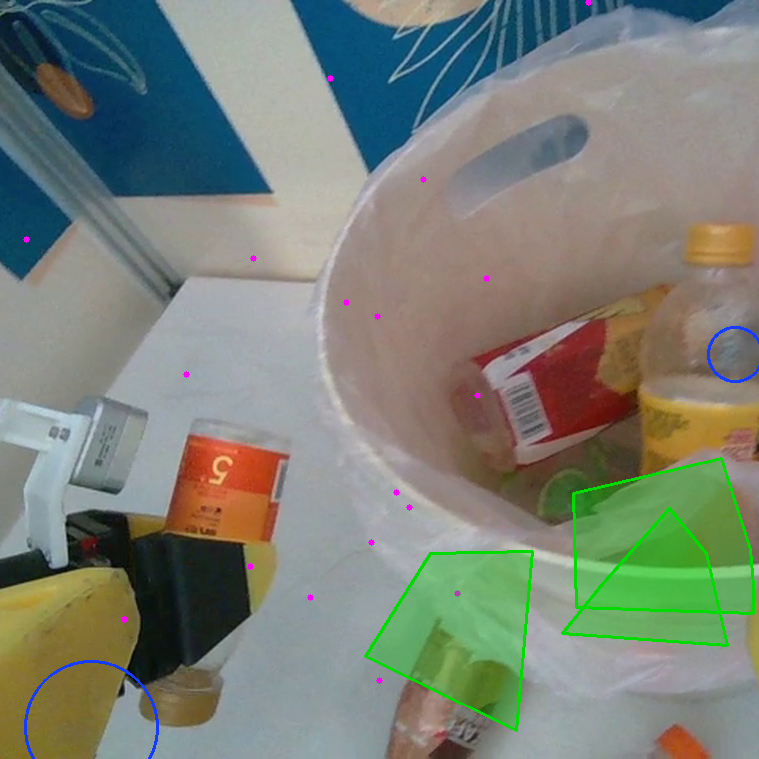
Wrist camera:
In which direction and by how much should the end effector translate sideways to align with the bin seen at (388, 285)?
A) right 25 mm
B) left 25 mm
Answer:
B
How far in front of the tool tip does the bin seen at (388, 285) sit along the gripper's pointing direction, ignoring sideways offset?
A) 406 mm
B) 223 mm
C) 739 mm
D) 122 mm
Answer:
B
